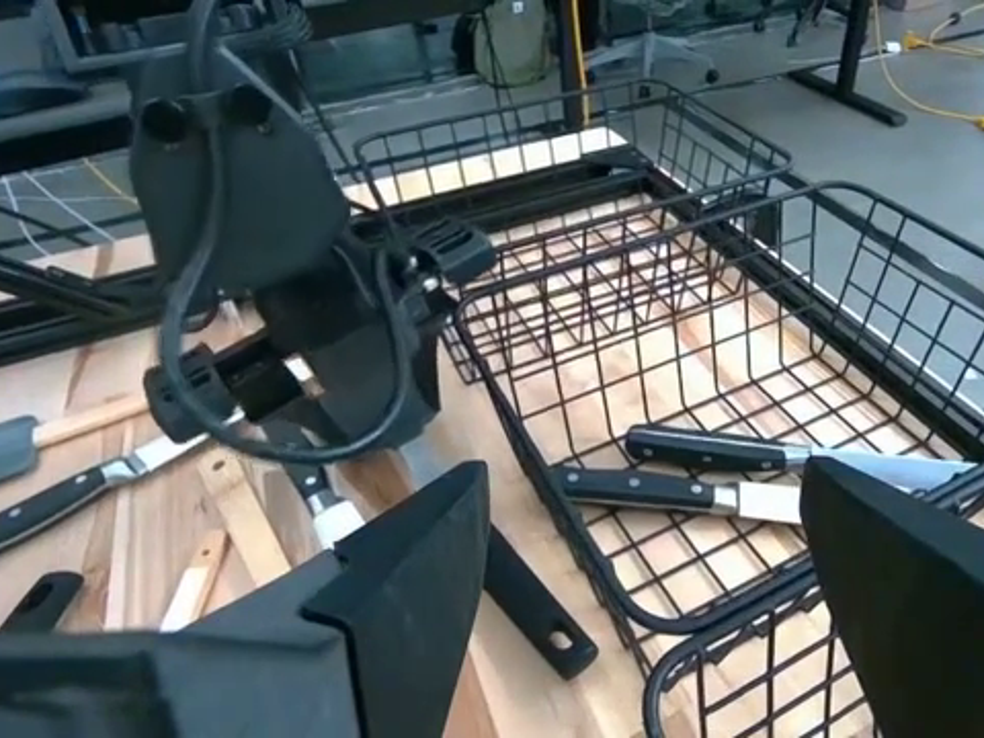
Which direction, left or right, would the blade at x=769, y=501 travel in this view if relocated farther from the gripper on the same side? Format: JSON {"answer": "right"}
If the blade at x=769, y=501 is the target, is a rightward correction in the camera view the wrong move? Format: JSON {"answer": "no"}
